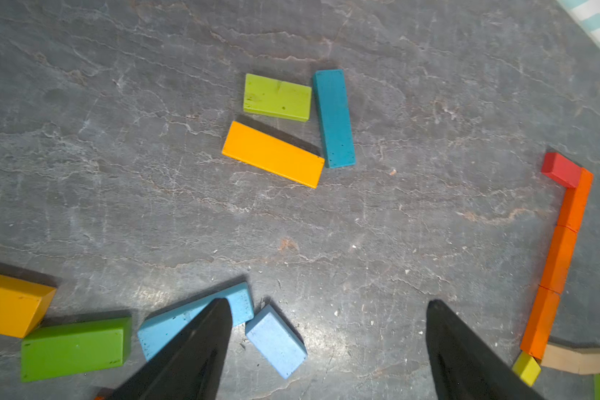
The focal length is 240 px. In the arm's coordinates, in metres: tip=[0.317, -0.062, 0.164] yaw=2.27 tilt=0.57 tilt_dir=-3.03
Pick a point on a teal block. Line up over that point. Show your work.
Teal block: pixel (328, 79)
Where the gripper would land: (274, 230)
Offset right in the image ≈ 0.052 m
Offset up in the image ≈ 0.139 m
Image right, in the arm's axes = (cos(yaw), sin(yaw)) = (cos(2.27), sin(2.27)) = (-0.644, 0.765)
Image up, in the arm's axes = (-sin(yaw), cos(yaw)) = (-0.765, -0.644)
Move = offset right × image right + offset up × image up = 0.052 × (-0.644, 0.765) + 0.139 × (-0.765, -0.644) = (-0.140, -0.050) m
New position = tip + move = (0.317, -0.062) + (-0.140, -0.050) = (0.177, -0.112) m
Length of the move = √((-0.140)² + (-0.050)²) = 0.149 m
Lined up before the move (within 0.02 m)? 0.149 ≥ 0.02, so no
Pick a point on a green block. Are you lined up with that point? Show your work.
Green block: pixel (77, 348)
Where the gripper would land: (274, 230)
Offset right in the image ≈ -0.147 m
Offset up in the image ≈ -0.070 m
Image right, in the arm's axes = (cos(yaw), sin(yaw)) = (cos(2.27), sin(2.27)) = (-0.644, 0.765)
Image up, in the arm's axes = (-sin(yaw), cos(yaw)) = (-0.765, -0.644)
Move = offset right × image right + offset up × image up = -0.147 × (-0.644, 0.765) + (-0.070) × (-0.765, -0.644) = (0.148, -0.067) m
New position = tip + move = (0.317, -0.062) + (0.148, -0.067) = (0.465, -0.129) m
Length of the move = √(0.148² + (-0.067)²) = 0.162 m
Lined up (within 0.02 m)? 0.162 ≥ 0.02, so no
